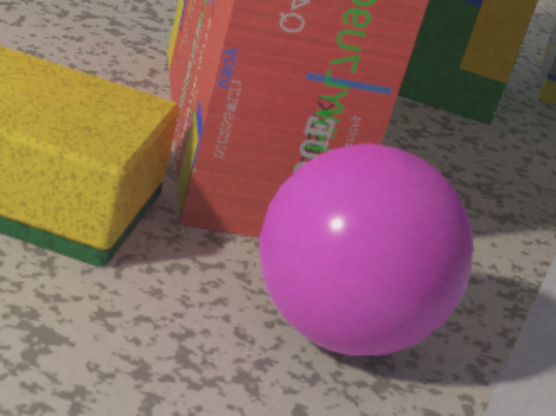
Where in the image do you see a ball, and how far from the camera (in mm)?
(366, 250), 383 mm

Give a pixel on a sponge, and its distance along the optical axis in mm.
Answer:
(5,142), 419 mm

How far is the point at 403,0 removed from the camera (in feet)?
1.44

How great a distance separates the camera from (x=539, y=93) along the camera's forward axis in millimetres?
678

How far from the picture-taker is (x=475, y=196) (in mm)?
556

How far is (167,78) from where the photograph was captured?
1.924ft
